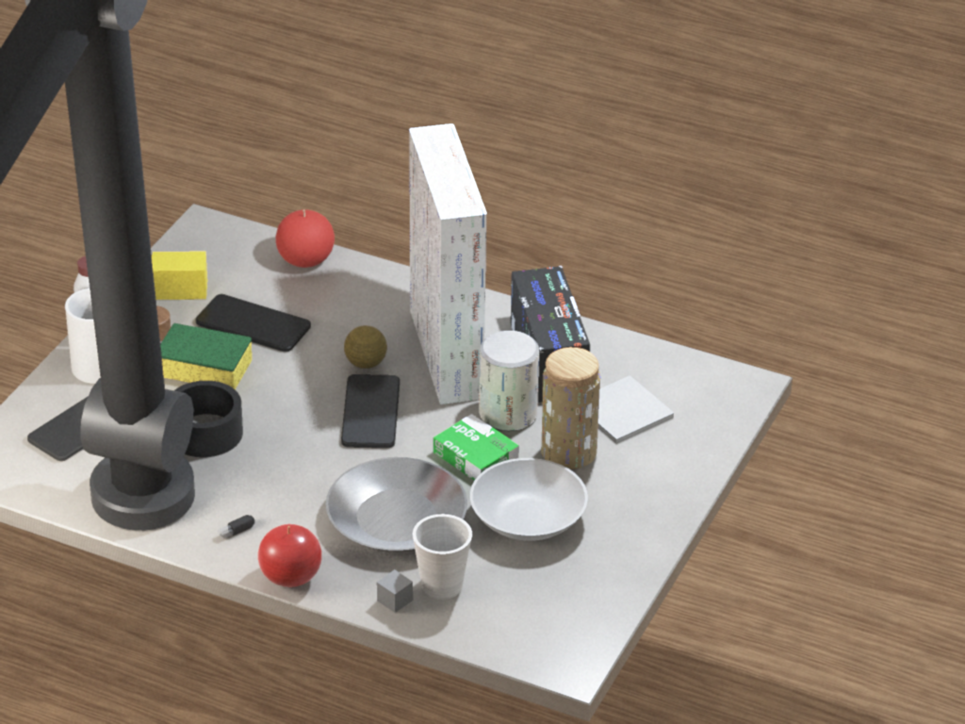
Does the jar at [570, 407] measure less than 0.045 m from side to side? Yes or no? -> No.
